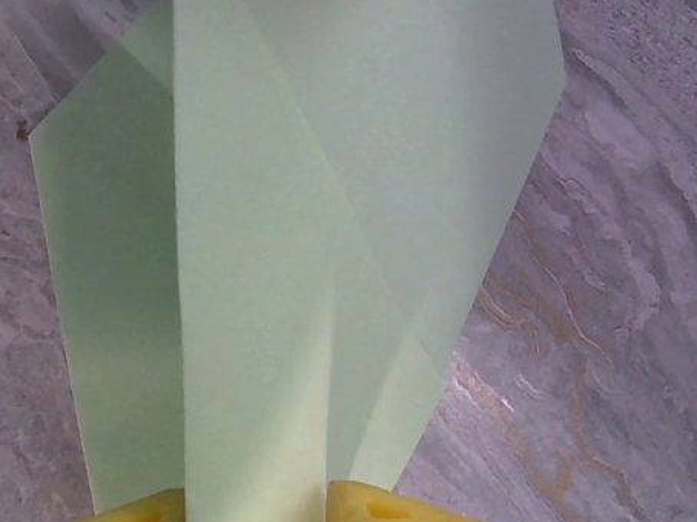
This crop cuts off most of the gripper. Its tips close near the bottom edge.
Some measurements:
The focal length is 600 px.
Along the gripper's pointing direction, the paper at pixel (361,191) lies ahead of the fingertips by 1.4 in.
Depth aside, aligning with the paper at pixel (361,191) needs a move of 0.7 in to the right and 1.6 in up.
